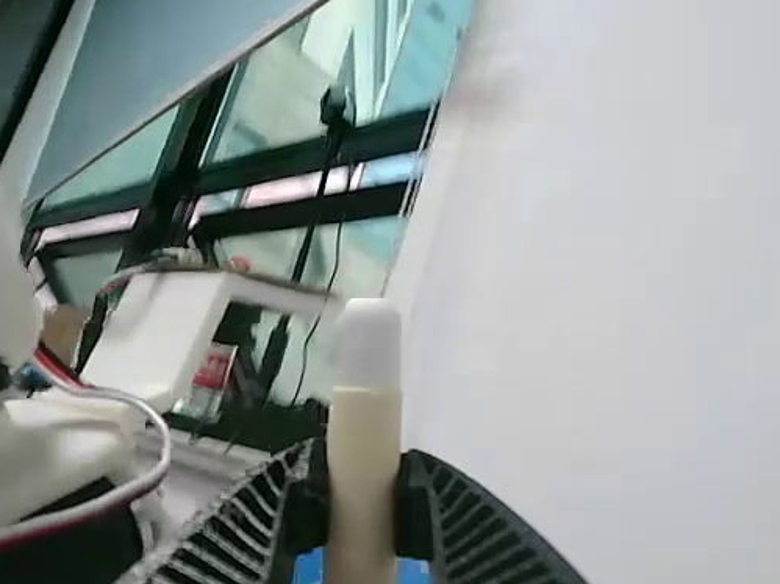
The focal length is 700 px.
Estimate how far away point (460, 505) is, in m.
0.11
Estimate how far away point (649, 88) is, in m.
0.63
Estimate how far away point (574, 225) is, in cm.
63.3
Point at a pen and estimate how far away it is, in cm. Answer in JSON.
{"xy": [361, 541], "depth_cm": 12.0}
